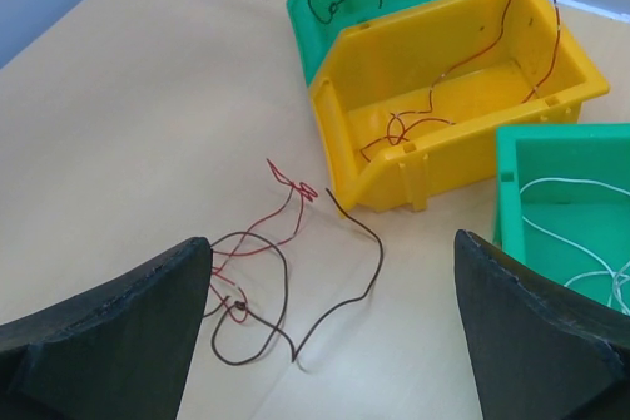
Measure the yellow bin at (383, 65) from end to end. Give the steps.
Physical size ≈ 18.3 cm
Edges: (322, 139), (586, 54)
Size in pixels = √((586 − 322)² + (139 − 54)²) = 277 px
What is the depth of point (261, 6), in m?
0.53
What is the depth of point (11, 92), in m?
0.54
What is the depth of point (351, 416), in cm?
29.4
